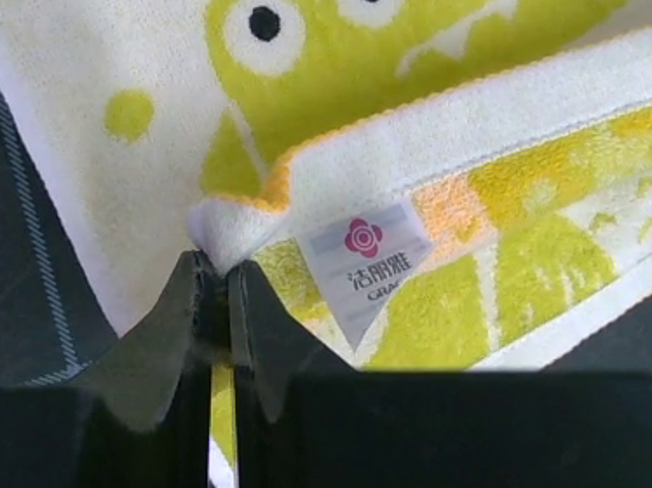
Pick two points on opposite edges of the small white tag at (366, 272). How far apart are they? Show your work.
True size ≈ 3.0 cm
Opposite edges: (322, 295), (430, 241)
Apparent size = √((430 - 322)² + (295 - 241)²) = 121 px
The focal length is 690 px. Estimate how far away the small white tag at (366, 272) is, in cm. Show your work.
Distance from the camera = focal length · true size / apparent size = 690 · 3.0 / 121 = 17.1 cm
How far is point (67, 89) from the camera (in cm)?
17.2
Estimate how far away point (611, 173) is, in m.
0.179
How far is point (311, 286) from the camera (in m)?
0.155
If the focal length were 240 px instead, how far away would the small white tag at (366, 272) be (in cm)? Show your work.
Distance from the camera = focal length · true size / apparent size = 240 · 3.0 / 121 = 6.0 cm
